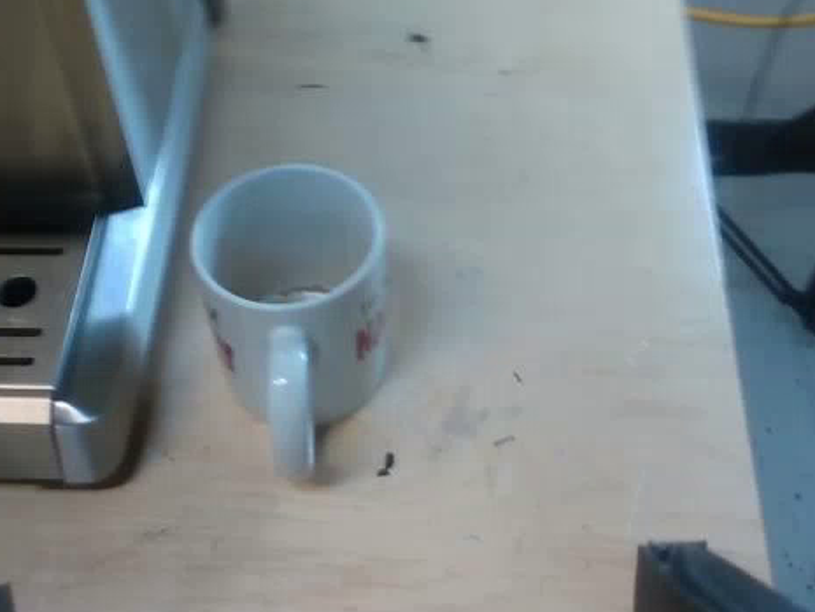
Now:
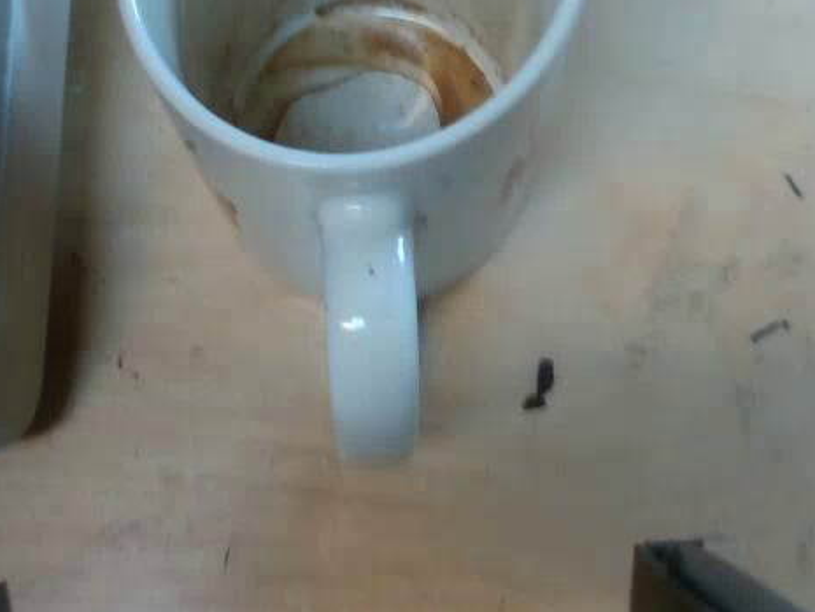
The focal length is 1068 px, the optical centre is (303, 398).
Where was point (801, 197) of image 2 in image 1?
[521, 383]
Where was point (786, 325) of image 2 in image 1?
[512, 438]
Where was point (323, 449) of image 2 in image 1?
[270, 494]
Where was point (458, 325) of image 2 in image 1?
[345, 437]
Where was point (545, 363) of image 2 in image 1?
[390, 454]
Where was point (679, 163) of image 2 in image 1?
[459, 366]
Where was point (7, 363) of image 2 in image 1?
[113, 427]
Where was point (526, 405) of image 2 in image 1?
[379, 474]
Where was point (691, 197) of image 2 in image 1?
[465, 381]
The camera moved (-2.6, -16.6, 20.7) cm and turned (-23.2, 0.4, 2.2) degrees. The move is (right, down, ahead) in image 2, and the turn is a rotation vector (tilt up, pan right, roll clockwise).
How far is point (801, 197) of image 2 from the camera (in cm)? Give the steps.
Same point in image 1: (521, 383)
Lens distortion: small
Without the rotation = (521, 383) rotated by (23.2, -0.4, -2.2) degrees = (524, -87)
Disparity in y = -87 - 197 = -284 px
Pixels from centre = -87 - 398 = -485 px
Depth = (focal length · move down - pixels from centre · move ahead) / disparity = (1068 · (-16.6) - (-485) · 20.7) / (-284) = (-17728.8 - (-10039.5)) / (-284) = -7689.3 / (-284) = 27.1 cm
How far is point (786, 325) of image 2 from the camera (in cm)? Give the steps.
Same point in image 1: (512, 438)
Lens distortion: small
Without the rotation = (512, 438) rotated by (23.2, -0.4, -2.2) degrees = (512, -22)
Disparity in y = -22 - 325 = -347 px
Pixels from centre = -22 - 398 = -420 px
Depth = (focal length · move down - pixels from centre · move ahead) / disparity = (1068 · (-16.6) - (-420) · 20.7) / (-347) = (-17728.8 - (-8694)) / (-347) = -9034.8 / (-347) = 26.0 cm
